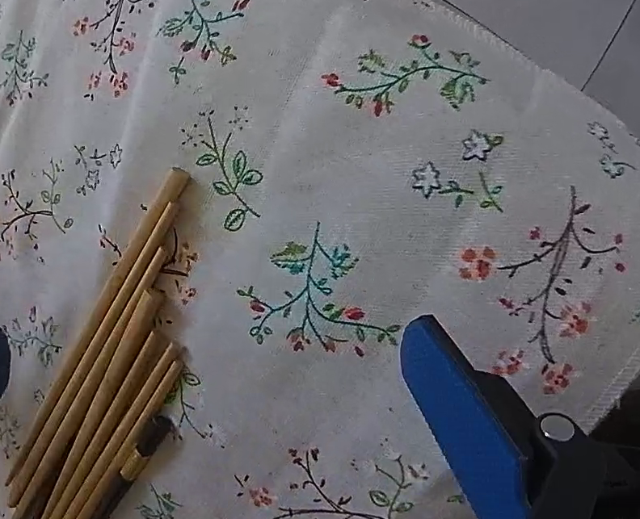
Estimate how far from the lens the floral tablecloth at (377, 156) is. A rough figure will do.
0.16 m, roughly.
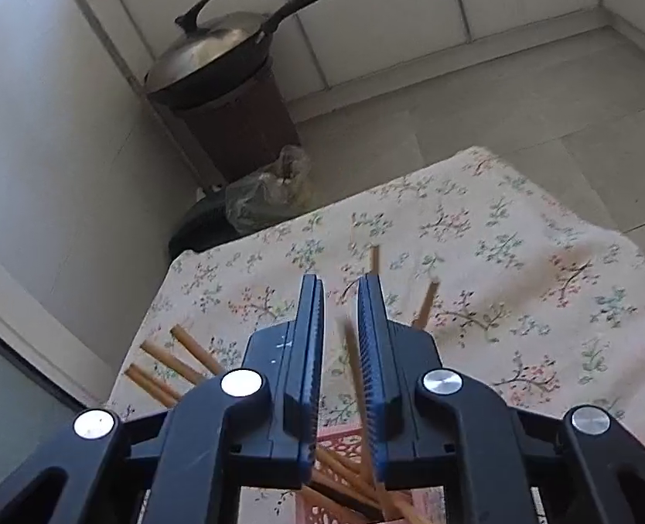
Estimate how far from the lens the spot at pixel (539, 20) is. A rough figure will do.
1.06 m, roughly.
